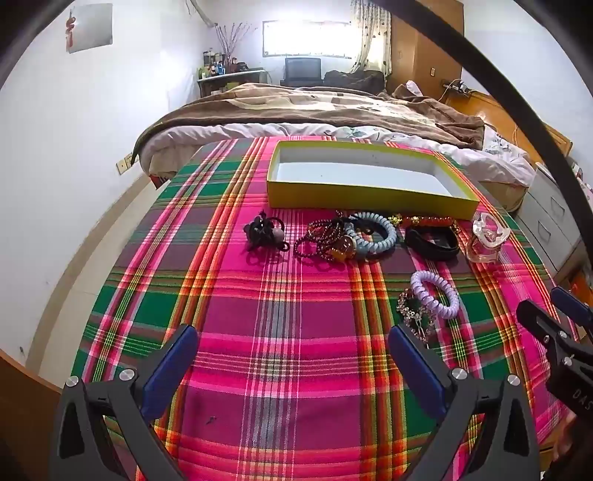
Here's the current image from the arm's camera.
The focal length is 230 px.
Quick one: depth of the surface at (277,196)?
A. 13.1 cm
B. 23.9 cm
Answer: B. 23.9 cm
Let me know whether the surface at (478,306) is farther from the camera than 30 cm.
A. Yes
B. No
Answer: B. No
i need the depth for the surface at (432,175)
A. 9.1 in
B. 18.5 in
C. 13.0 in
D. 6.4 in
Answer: C. 13.0 in
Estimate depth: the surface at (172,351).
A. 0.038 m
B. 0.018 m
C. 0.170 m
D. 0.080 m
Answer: D. 0.080 m
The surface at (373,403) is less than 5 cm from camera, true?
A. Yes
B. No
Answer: B. No
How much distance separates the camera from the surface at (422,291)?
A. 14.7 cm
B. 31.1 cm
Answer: A. 14.7 cm
